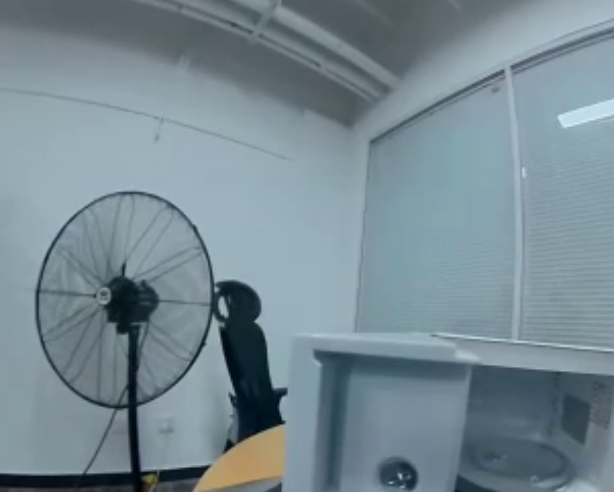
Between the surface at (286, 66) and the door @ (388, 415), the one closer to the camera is the door @ (388, 415).
